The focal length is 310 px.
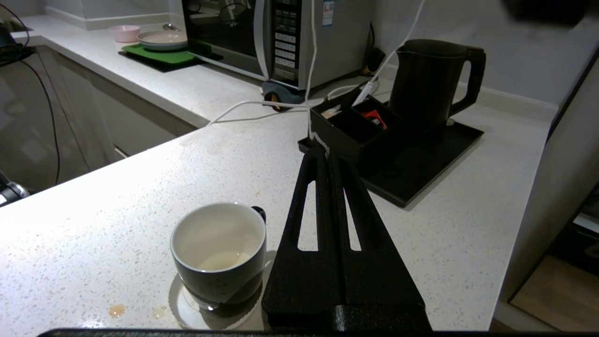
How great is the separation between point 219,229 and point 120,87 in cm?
88.4

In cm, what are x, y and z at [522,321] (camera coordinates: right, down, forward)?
(79.0, 52.5, 108.5)

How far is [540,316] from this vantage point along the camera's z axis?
44.36 inches

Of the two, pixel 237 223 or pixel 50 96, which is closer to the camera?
pixel 237 223

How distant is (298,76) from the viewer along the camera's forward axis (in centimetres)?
75.6

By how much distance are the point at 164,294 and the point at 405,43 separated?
593 millimetres

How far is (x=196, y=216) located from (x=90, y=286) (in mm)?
159

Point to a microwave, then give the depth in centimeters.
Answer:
[262,38], 74.6 centimeters

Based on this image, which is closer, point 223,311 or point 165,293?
point 223,311

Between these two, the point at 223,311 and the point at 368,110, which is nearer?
the point at 223,311

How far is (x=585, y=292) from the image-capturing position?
48.42 inches

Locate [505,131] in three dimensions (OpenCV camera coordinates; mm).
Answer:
(476, -99, 706)

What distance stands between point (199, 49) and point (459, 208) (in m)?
0.87

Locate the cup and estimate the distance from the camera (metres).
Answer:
(217, 255), 0.347 metres

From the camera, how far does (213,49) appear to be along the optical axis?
92.1 cm

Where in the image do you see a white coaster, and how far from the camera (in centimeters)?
(185, 306), 33.2 centimeters

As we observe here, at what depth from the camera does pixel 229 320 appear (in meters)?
0.32

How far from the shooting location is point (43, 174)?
4.740 ft

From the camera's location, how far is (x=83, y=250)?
38.5 cm

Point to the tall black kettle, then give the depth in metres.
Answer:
[428, 84], 0.581 metres

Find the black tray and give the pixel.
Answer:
(421,159)

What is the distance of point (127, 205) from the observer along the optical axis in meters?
0.45

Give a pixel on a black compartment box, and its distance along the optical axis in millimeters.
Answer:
(351, 123), 575 millimeters
